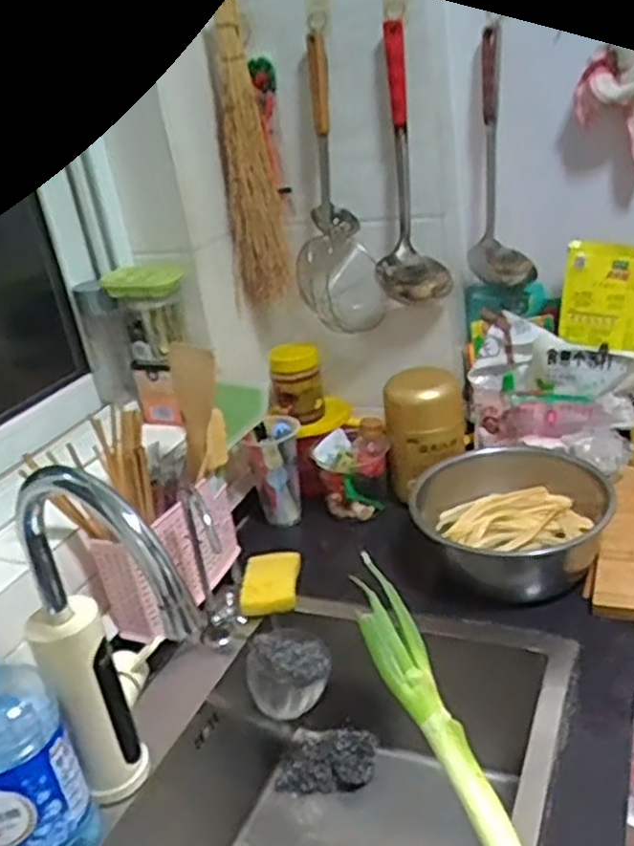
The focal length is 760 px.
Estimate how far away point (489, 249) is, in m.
1.045
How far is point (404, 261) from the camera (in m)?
1.002
